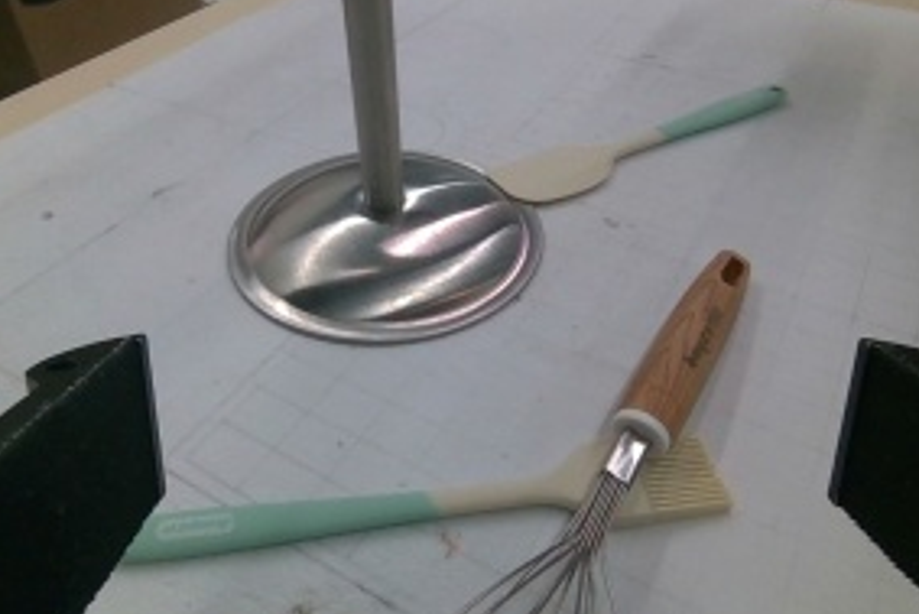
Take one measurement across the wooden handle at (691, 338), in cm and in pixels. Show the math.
True size: about 2.1 cm
Opposite edges: (666, 325), (718, 353)
Size in the image = sqrt((718 - 666)^2 + (353 - 325)^2) = 59 px
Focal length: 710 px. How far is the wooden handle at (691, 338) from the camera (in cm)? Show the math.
Depth = focal length * true size / size in the image = 710 * 2.1 / 59 = 25.3 cm
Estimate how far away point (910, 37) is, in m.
0.50
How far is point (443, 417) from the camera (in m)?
0.26
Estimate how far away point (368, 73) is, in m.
0.28
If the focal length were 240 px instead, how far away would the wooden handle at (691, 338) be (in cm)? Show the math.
Depth = focal length * true size / size in the image = 240 * 2.1 / 59 = 8.5 cm
